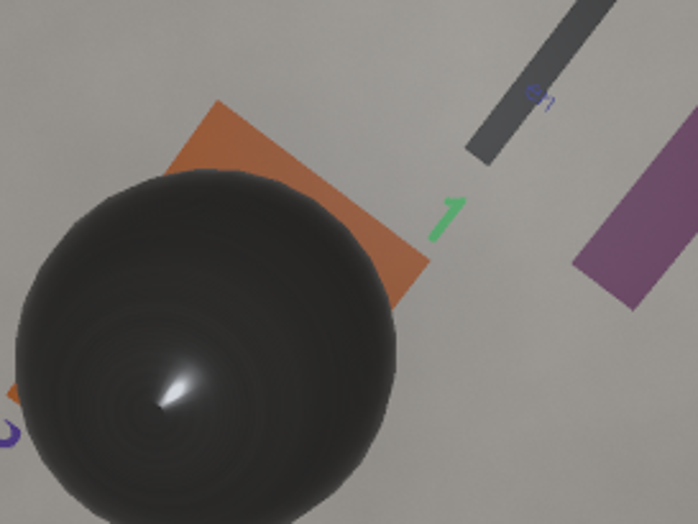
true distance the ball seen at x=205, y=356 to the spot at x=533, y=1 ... 11.0 cm.
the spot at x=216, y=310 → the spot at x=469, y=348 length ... 8.4 cm.
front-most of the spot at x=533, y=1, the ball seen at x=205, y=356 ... The ball seen at x=205, y=356.
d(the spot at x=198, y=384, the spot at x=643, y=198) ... 11.2 cm.
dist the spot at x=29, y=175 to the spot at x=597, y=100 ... 13.3 cm.
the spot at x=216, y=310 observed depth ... 18.6 cm.
